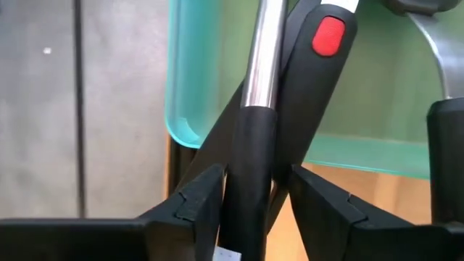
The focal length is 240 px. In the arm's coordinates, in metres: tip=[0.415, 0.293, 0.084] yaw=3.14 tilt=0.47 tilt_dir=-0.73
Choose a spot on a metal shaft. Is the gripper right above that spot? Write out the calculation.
Metal shaft: pixel (264, 61)
Where the gripper would land: (255, 173)
Gap right in the picture ≈ 0.006 m
Gap up in the picture ≈ 0.048 m
Picture right, in the arm's axes = (cos(yaw), sin(yaw)) = (cos(3.14), sin(3.14)) = (-1.000, 0.002)
Picture up, in the arm's axes = (-sin(yaw), cos(yaw)) = (-0.002, -1.000)
Move = gap right × picture right + gap up × picture up = 0.006 × (-1.000, 0.002) + 0.048 × (-0.002, -1.000) = (-0.006, -0.048) m
Goal = tip + move = (0.415, 0.293) + (-0.006, -0.048) = (0.409, 0.245) m
Length of the move = √((-0.006)² + (-0.048)²) = 0.048 m
Lined up (within 0.02 m)? 0.048 ≥ 0.02, so no
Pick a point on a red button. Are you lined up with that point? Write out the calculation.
Red button: pixel (327, 35)
Where the gripper would land: (255, 173)
Gap right in the picture ≈ 0.031 m
Gap up in the picture ≈ 0.061 m
Picture right, in the arm's axes = (cos(yaw), sin(yaw)) = (cos(3.14), sin(3.14)) = (-1.000, 0.002)
Picture up, in the arm's axes = (-sin(yaw), cos(yaw)) = (-0.002, -1.000)
Move = gap right × picture right + gap up × picture up = 0.031 × (-1.000, 0.002) + 0.061 × (-0.002, -1.000) = (-0.031, -0.061) m
Goal = tip + move = (0.415, 0.293) + (-0.031, -0.061) = (0.384, 0.232) m
Length of the move = √((-0.031)² + (-0.061)²) = 0.068 m
Lined up (within 0.02 m)? 0.068 ≥ 0.02, so no
